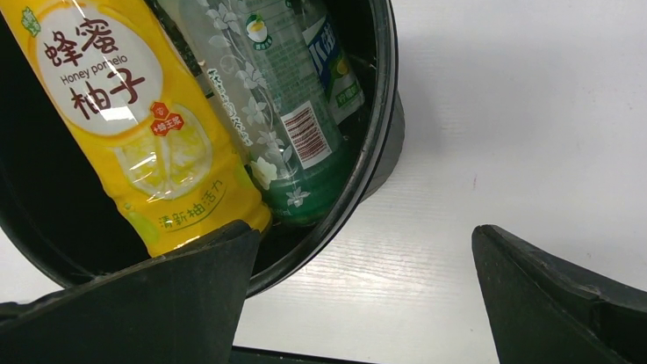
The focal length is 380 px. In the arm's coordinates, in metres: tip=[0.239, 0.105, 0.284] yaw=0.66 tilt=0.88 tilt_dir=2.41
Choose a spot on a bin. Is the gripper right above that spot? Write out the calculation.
Bin: pixel (66, 228)
Where the gripper would land: (419, 193)
Gap right in the image ≈ -0.191 m
Gap up in the image ≈ -0.013 m
Image right, in the arm's axes = (cos(yaw), sin(yaw)) = (cos(0.66), sin(0.66)) = (0.790, 0.613)
Image up, in the arm's axes = (-sin(yaw), cos(yaw)) = (-0.613, 0.790)
Move = gap right × image right + gap up × image up = -0.191 × (0.790, 0.613) + (-0.013) × (-0.613, 0.790) = (-0.143, -0.127) m
Target = tip + move = (0.239, 0.105) + (-0.143, -0.127) = (0.096, -0.022) m
Distance to move = √((-0.143)² + (-0.127)²) = 0.191 m
Lined up (within 0.02 m)? 0.191 ≥ 0.02, so no
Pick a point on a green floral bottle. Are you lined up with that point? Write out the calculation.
Green floral bottle: pixel (228, 6)
Where the gripper would land: (419, 193)
Gap right in the image ≈ -0.066 m
Gap up in the image ≈ 0.097 m
Image right, in the arm's axes = (cos(yaw), sin(yaw)) = (cos(0.66), sin(0.66)) = (0.790, 0.613)
Image up, in the arm's axes = (-sin(yaw), cos(yaw)) = (-0.613, 0.790)
Move = gap right × image right + gap up × image up = -0.066 × (0.790, 0.613) + 0.097 × (-0.613, 0.790) = (-0.112, 0.036) m
Target = tip + move = (0.239, 0.105) + (-0.112, 0.036) = (0.127, 0.141) m
Distance to move = √((-0.112)² + 0.036²) = 0.118 m
Lined up (within 0.02 m)? 0.118 ≥ 0.02, so no
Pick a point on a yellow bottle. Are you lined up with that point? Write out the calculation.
Yellow bottle: pixel (151, 135)
Where the gripper would land: (419, 193)
Gap right in the image ≈ -0.099 m
Gap up in the image ≈ 0.037 m
Image right, in the arm's axes = (cos(yaw), sin(yaw)) = (cos(0.66), sin(0.66)) = (0.790, 0.613)
Image up, in the arm's axes = (-sin(yaw), cos(yaw)) = (-0.613, 0.790)
Move = gap right × image right + gap up × image up = -0.099 × (0.790, 0.613) + 0.037 × (-0.613, 0.790) = (-0.101, -0.031) m
Target = tip + move = (0.239, 0.105) + (-0.101, -0.031) = (0.138, 0.074) m
Distance to move = √((-0.101)² + (-0.031)²) = 0.106 m
Lined up (within 0.02 m)? 0.106 ≥ 0.02, so no
